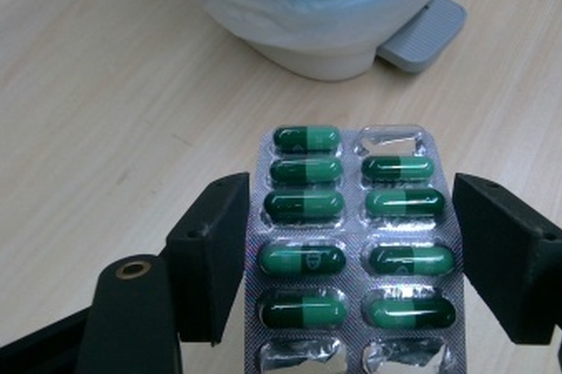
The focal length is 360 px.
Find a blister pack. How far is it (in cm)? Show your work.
Pixel: (354, 258)
Endpoints: (246, 250), (461, 250)
Apparent span = 461 - 246 = 215 px
Real span ≈ 5.2 cm
Depth = focal length * real span / apparent span = 360 * 5.2 / 215 = 8.7 cm
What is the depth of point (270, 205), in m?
0.09
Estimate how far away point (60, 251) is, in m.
0.23
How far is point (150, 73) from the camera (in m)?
0.28
